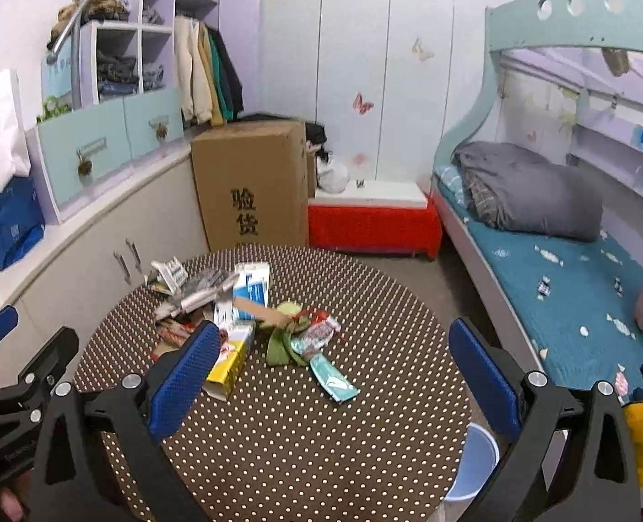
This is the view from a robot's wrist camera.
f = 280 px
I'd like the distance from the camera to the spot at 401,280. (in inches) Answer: 60.3 inches
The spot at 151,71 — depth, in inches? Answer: 31.9 inches
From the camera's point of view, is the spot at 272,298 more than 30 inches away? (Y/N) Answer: N
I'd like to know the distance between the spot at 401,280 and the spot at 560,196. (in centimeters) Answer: 100.6 centimeters
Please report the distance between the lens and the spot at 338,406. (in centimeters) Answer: 29.3 centimeters
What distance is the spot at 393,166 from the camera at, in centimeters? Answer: 168.2 centimeters
